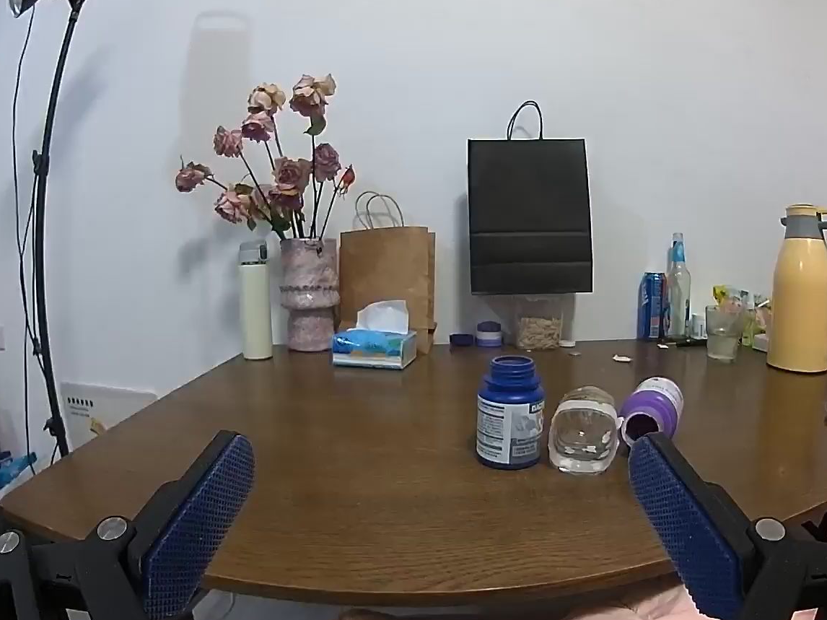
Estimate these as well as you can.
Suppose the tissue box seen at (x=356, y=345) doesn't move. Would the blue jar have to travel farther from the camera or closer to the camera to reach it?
farther
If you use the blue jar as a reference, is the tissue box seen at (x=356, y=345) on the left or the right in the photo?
left
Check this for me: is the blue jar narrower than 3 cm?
No.
